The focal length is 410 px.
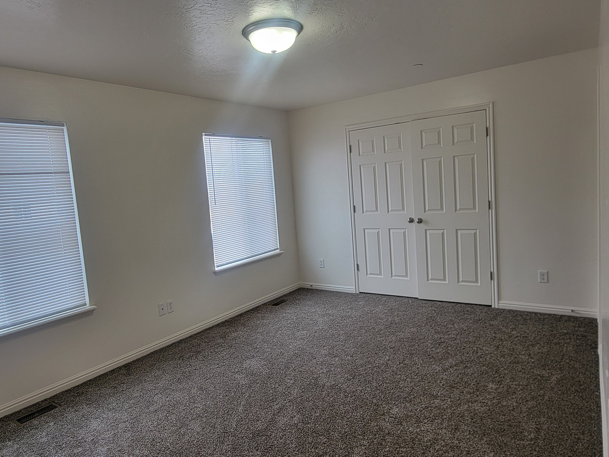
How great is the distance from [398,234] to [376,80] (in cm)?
184

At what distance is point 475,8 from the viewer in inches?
105

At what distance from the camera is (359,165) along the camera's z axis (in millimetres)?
5225

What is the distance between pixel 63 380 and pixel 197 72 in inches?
109

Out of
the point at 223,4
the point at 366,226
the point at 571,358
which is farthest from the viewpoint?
the point at 366,226

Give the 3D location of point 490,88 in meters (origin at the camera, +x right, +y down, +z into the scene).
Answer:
(1.86, -1.41, 4.33)

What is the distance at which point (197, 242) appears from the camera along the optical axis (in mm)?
4328

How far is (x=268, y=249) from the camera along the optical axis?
17.6ft

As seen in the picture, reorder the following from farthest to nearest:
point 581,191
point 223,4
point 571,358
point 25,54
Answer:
point 581,191 → point 571,358 → point 25,54 → point 223,4

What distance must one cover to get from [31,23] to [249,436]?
2.73 m

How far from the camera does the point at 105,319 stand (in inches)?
135

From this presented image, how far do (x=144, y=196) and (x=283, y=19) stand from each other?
2.12 meters

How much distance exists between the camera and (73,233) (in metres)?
3.23

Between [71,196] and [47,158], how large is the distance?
1.11ft

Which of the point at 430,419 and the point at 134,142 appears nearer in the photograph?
the point at 430,419

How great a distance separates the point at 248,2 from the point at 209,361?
2.80m

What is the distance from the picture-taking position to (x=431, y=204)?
479 cm

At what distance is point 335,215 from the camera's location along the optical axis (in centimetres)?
551

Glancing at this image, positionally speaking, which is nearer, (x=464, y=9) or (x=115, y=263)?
(x=464, y=9)

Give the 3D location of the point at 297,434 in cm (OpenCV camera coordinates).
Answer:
(-5, 124, 248)

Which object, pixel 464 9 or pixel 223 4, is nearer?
pixel 223 4

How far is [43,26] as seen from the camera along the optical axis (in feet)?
7.39

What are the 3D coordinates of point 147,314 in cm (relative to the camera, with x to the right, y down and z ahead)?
(-151, 82, 380)
